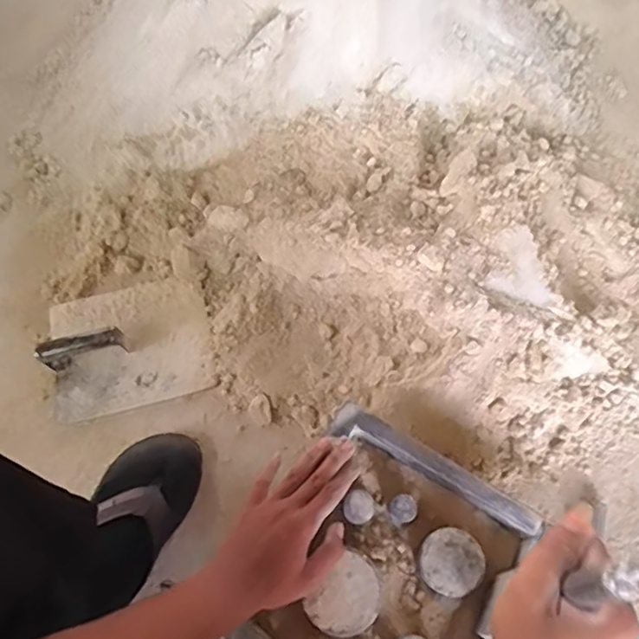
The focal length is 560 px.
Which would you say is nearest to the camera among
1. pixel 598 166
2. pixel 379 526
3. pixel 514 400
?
pixel 379 526

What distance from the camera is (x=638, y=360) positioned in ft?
2.28

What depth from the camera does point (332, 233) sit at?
682mm

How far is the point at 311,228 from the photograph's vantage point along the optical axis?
702mm

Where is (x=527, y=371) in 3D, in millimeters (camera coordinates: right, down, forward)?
(234, 59, 631)

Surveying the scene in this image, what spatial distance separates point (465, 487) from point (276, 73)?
56.5 centimetres

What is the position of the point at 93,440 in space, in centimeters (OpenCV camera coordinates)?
(-27.8, 14.8, 69.0)

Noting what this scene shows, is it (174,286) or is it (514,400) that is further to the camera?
(174,286)

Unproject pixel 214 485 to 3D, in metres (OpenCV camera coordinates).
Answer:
(-0.126, 0.198, 0.673)

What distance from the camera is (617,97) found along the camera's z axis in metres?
0.89

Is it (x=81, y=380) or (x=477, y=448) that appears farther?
(x=81, y=380)

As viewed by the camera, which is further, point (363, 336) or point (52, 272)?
point (52, 272)

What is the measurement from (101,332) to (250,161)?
0.999 feet

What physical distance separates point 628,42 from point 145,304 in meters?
0.89

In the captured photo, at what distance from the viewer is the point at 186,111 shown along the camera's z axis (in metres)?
0.76

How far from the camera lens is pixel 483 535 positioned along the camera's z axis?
0.55m

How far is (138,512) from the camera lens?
60.3 cm

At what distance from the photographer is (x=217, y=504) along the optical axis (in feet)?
2.20

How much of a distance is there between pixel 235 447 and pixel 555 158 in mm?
578

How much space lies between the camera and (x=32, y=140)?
33.86 inches

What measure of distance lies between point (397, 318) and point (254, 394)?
200mm

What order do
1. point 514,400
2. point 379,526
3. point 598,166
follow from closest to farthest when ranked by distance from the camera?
point 379,526
point 514,400
point 598,166

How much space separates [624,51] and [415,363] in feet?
2.24
